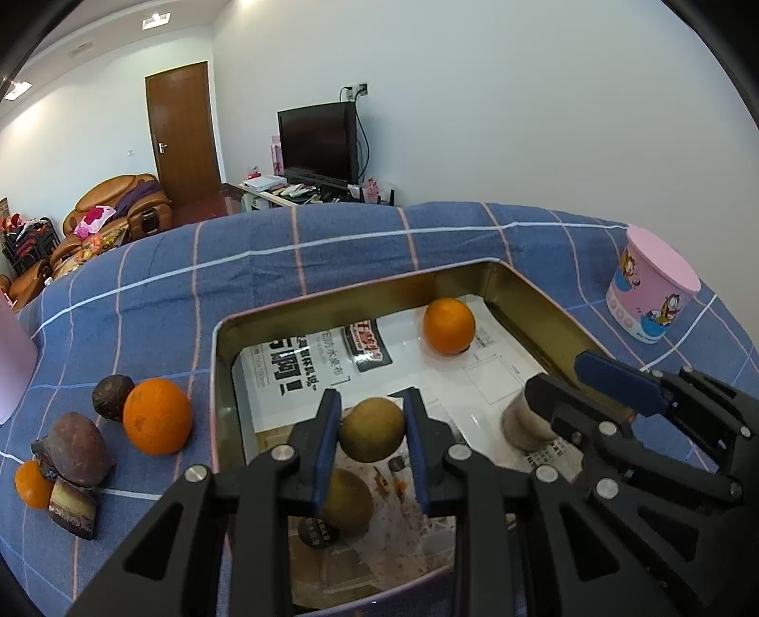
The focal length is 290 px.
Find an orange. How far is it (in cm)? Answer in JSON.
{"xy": [448, 326], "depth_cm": 17.5}
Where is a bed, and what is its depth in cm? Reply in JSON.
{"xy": [332, 247], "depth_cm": 22.0}
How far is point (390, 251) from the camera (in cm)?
22.4
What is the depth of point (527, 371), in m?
0.176
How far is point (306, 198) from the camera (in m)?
1.431
